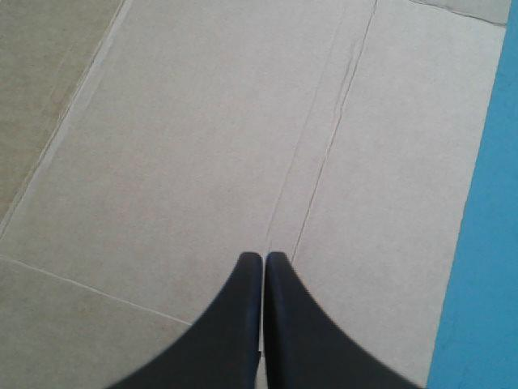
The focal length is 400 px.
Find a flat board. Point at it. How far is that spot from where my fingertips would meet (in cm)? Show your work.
Where the fingertips would meet: at (262, 281), depth ≈ 12.2 cm
Flat board: at (202, 121), depth ≈ 28.7 cm
Forward = object depth - fingertip depth = 28.7 - 12.2 = 16.5 cm
Right of the fingertips ≈ -4.1 cm
Down from the fingertips ≈ -7.1 cm
Straight-line distance = √(forward² + right² + down²) = √(16.5² + (-4.1)² + (-7.1)²) = 18.4 cm
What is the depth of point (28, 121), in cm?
28.9
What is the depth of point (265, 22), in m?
0.31
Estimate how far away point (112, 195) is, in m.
0.27
